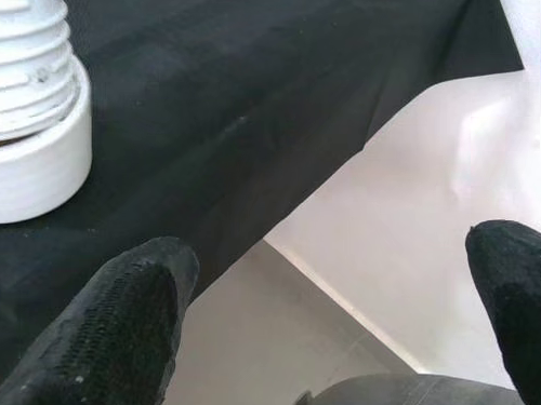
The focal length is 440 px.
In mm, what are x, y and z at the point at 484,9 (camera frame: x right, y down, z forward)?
(226, -205, 445)

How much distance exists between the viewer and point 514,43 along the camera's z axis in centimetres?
44.3

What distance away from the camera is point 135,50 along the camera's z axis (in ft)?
0.920

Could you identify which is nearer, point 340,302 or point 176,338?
point 176,338

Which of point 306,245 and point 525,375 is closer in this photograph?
point 525,375

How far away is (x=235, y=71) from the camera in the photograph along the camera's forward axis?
0.290 meters

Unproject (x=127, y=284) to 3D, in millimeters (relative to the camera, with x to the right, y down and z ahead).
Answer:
(-24, 14, 76)

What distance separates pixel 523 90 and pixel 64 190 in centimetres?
46.8

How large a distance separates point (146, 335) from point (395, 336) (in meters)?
0.925

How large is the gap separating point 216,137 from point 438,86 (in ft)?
1.188

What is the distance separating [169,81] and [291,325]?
692 millimetres

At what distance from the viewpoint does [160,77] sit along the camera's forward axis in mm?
270

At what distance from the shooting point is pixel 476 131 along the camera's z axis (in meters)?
0.525

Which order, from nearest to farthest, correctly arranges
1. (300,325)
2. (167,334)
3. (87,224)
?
(167,334), (87,224), (300,325)

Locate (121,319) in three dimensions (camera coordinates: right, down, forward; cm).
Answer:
(-2.3, 1.8, 7.0)

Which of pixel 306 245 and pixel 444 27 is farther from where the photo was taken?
pixel 306 245

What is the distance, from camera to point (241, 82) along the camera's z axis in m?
0.289

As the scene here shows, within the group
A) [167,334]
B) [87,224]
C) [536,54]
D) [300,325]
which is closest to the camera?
[167,334]

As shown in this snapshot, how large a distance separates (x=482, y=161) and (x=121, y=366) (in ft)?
1.850

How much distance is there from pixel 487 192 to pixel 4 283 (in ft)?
1.806

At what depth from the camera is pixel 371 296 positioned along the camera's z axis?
880mm

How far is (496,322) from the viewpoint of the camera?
0.275 ft

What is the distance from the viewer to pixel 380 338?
912 mm
